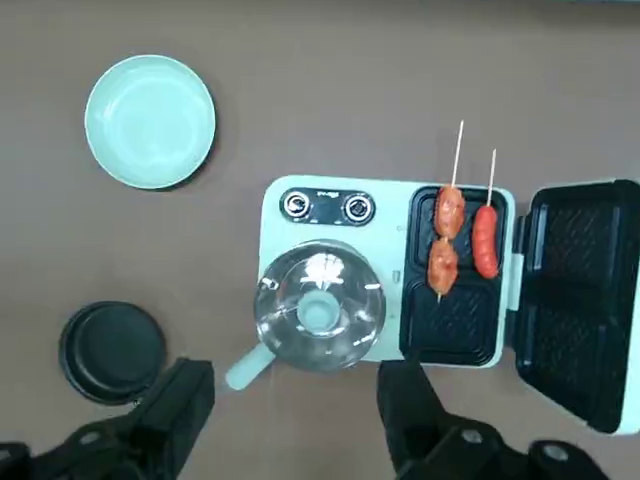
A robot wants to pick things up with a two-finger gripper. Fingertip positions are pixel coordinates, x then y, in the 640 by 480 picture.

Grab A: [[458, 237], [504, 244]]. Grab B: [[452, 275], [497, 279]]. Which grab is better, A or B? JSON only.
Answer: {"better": "A", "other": "slips"}

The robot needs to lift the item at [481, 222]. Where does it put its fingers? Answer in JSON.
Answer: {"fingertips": [[464, 239], [498, 240]]}

